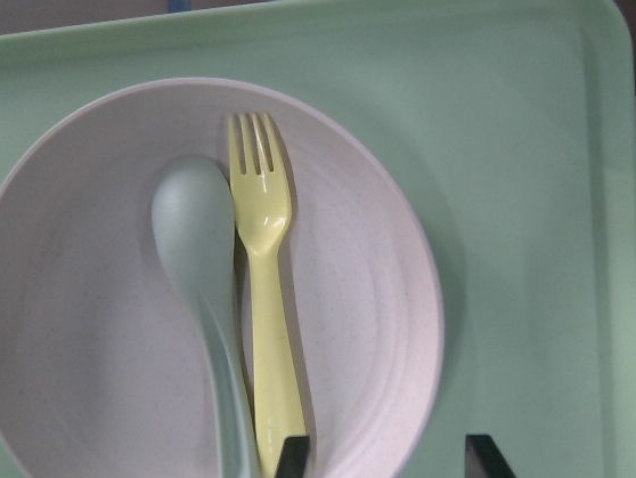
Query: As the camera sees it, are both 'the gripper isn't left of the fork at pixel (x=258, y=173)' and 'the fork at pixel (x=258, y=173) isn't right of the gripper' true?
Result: yes
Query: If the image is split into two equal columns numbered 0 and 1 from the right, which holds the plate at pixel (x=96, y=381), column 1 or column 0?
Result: column 1
